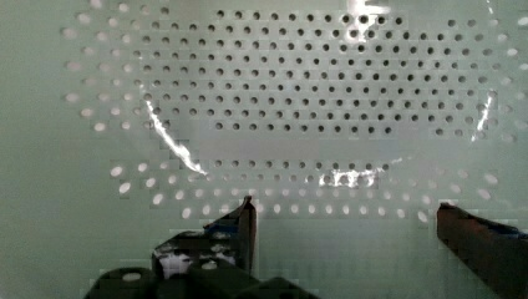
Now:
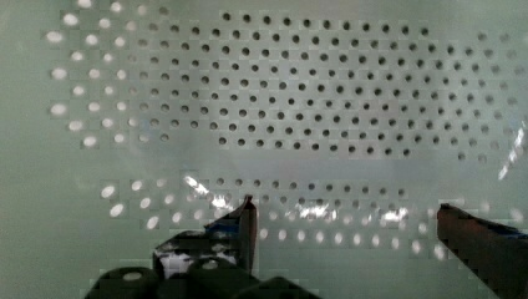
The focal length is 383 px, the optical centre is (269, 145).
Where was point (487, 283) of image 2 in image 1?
on the gripper
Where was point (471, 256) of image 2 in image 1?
on the gripper
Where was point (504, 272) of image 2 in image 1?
on the gripper
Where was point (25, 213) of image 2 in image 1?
out of view
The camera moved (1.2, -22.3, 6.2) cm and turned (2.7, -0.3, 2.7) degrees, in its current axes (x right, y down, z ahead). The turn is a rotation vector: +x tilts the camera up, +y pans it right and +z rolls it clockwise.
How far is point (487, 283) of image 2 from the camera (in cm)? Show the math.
Match in image 1: it moves with the camera, so can't triangulate
Estimated depth ~ 13.4 cm
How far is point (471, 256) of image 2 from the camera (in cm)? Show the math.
Match in image 1: it moves with the camera, so can't triangulate
Estimated depth ~ 14.6 cm
